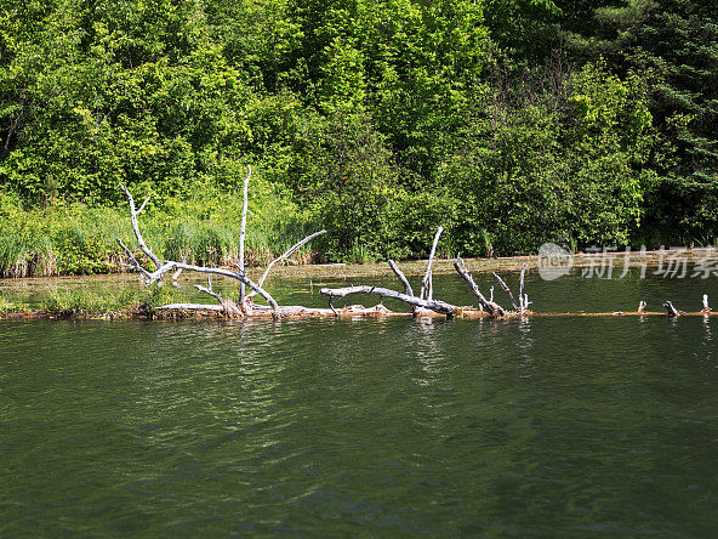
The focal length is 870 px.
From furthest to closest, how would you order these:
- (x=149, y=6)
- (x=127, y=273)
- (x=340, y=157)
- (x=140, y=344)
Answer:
(x=149, y=6), (x=340, y=157), (x=127, y=273), (x=140, y=344)

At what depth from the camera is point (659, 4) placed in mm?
48312

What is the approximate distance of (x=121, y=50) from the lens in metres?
50.9

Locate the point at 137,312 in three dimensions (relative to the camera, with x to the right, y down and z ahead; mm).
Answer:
(-5912, 1150, 23074)

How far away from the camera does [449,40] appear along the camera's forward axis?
54.9m

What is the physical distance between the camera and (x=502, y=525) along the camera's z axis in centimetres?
818

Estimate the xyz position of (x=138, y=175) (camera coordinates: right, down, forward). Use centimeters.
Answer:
(-1235, -527, 4840)

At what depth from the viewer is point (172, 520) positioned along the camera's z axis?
27.5ft

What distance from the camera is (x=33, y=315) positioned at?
77.5 feet

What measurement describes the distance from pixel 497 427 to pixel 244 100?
43.4m

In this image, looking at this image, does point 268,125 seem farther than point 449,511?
Yes

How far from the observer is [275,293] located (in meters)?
27.7

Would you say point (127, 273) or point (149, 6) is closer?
point (127, 273)

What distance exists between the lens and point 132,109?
49.8 meters

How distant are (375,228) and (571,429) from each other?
29579 millimetres

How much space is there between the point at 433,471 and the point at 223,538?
2.70m

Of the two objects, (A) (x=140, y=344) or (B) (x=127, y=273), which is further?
(B) (x=127, y=273)

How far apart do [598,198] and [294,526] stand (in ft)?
118

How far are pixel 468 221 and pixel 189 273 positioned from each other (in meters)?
13.4

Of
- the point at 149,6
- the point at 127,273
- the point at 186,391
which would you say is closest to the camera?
the point at 186,391

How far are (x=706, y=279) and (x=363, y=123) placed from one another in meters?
20.3

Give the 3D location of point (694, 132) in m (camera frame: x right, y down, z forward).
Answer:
(17.83, -7.27, 47.19)

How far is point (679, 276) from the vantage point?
101ft
